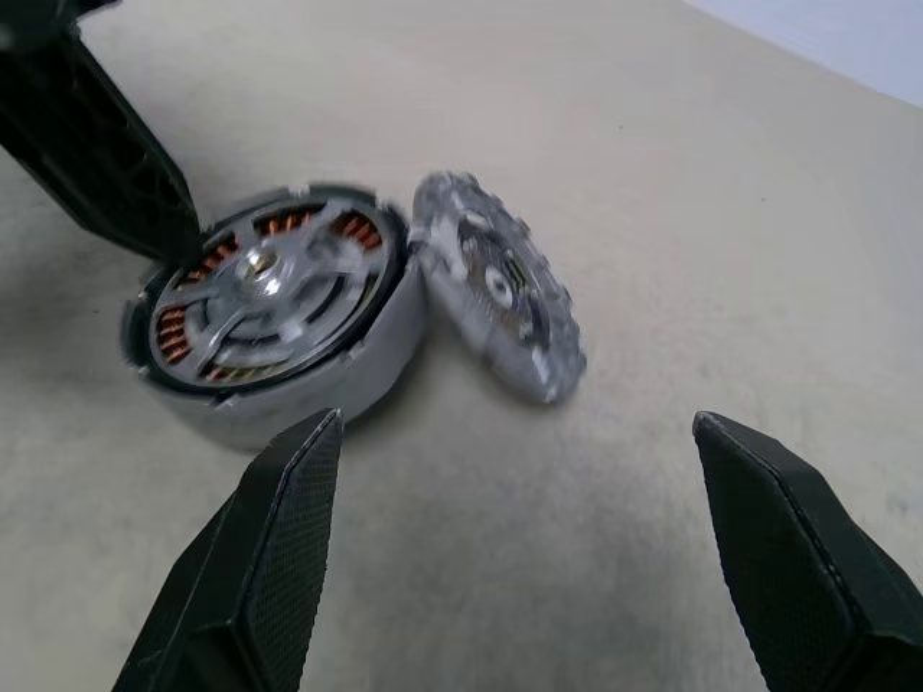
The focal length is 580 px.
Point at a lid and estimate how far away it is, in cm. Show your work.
Pixel: (492, 280)
Edge pixels: (427, 178), (564, 397)
Span in pixels = sqrt((564 - 427)^2 + (397 - 178)^2) = 258 px
Physical span: about 7.8 cm
Depth = focal length * physical span / span in pixels = 580 * 7.8 / 258 = 17.5 cm
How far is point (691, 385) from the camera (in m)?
0.189
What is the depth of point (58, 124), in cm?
13.4
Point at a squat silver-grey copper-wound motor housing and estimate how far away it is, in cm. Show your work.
Pixel: (296, 317)
Edge pixels: (122, 342), (549, 274)
Span in pixels = sqrt((549 - 122)^2 + (342 - 274)^2) = 432 px
Physical span: about 12.5 cm
Depth = focal length * physical span / span in pixels = 580 * 12.5 / 432 = 16.8 cm
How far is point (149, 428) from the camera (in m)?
0.165
